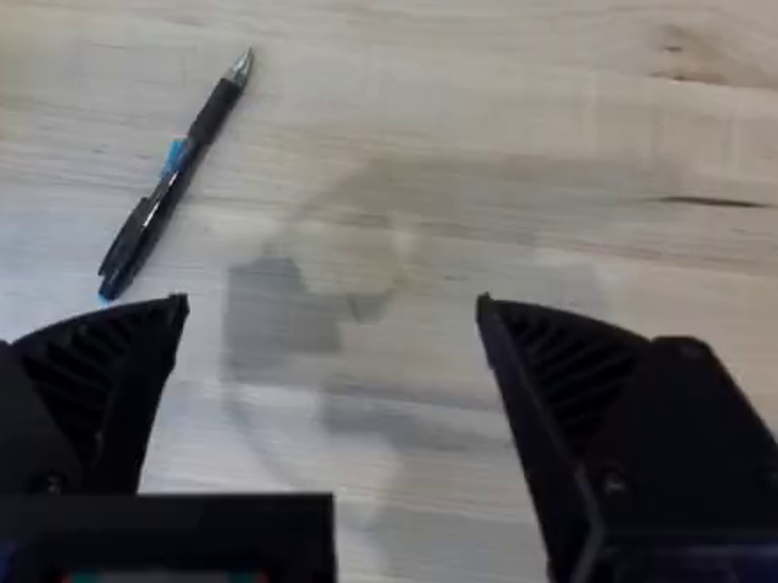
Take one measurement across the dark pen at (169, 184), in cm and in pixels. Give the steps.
Real size: about 14.7 cm
Edges: (102, 297), (250, 50)
Apparent size = sqrt((250 - 102)^2 + (297 - 50)^2) = 288 px
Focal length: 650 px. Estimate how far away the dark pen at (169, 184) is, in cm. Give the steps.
Distance = focal length * real size / apparent size = 650 * 14.7 / 288 = 33.2 cm
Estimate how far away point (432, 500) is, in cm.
34.2
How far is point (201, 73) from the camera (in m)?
0.332
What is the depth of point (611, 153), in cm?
32.8
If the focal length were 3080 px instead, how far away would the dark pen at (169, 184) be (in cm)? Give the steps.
Distance = focal length * real size / apparent size = 3080 * 14.7 / 288 = 157.2 cm
